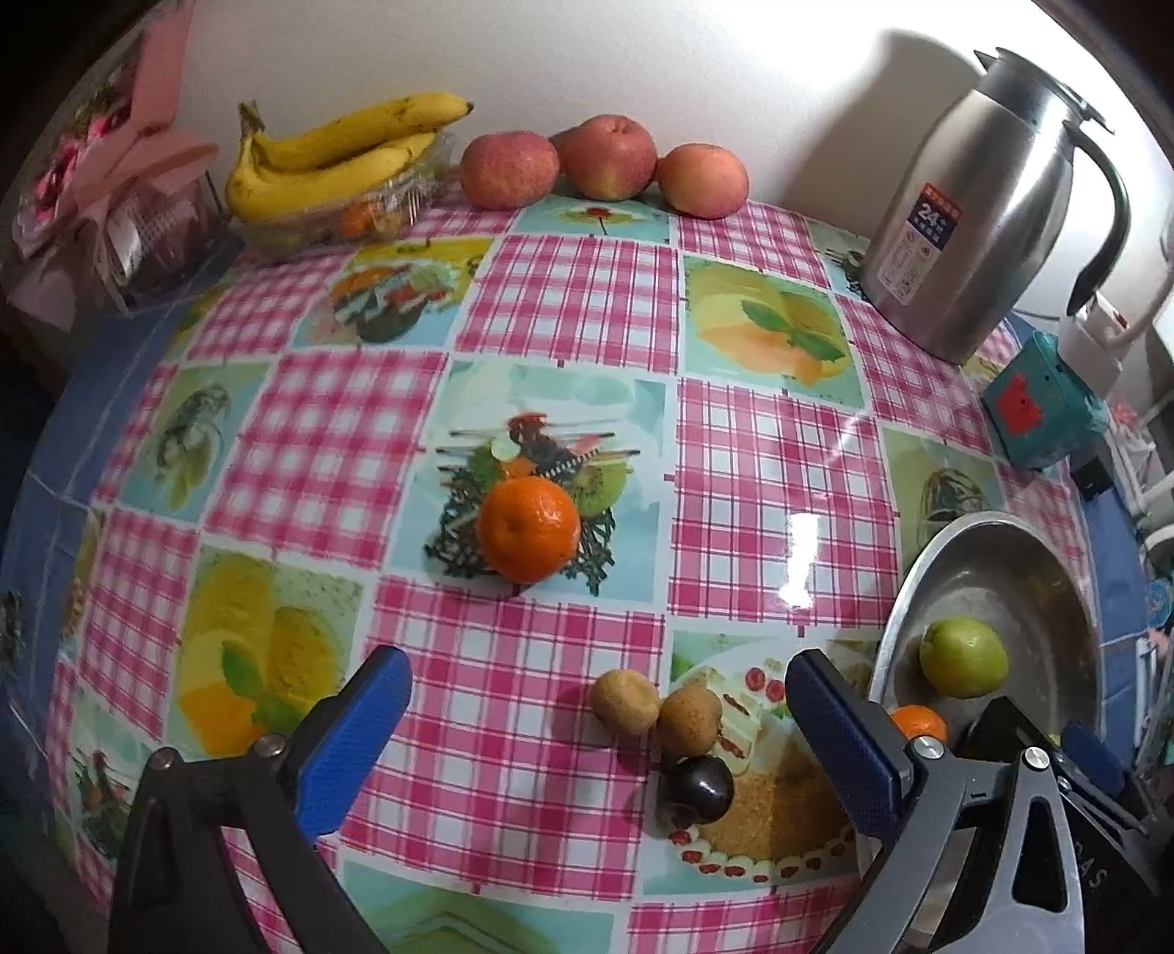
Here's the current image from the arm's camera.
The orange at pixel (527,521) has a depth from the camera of 15.6 cm.
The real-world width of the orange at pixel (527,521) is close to 3.8 cm.
